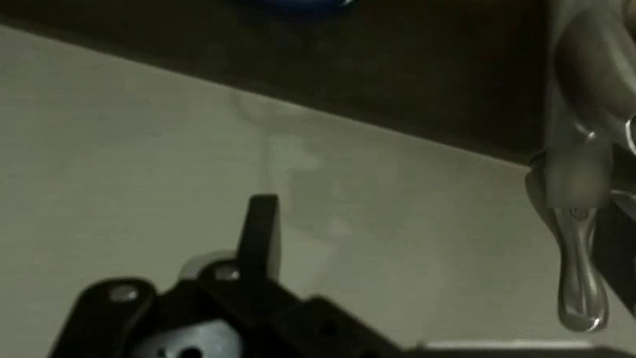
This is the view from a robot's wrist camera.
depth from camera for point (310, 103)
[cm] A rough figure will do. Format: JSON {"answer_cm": 46}
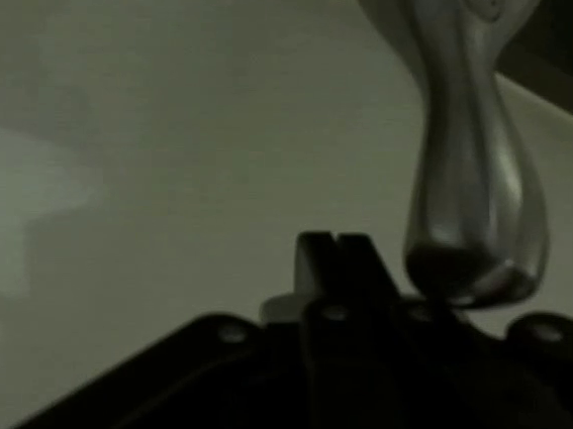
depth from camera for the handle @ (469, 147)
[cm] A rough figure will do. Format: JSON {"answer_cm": 15}
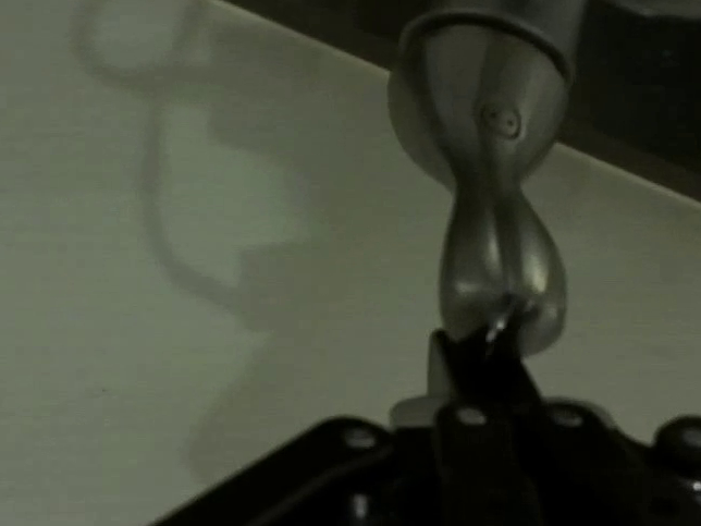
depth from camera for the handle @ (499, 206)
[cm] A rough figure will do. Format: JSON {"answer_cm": 17}
